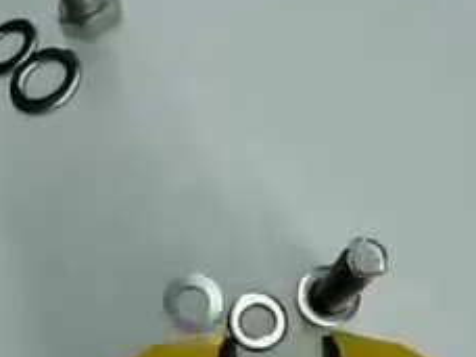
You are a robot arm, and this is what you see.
Prompt: Determine the physical width of the washer @ column 245, row 301.
Response: 1.9 centimeters

Prompt: Depth reading at the washer @ column 245, row 301?
Response: 13.9 centimeters

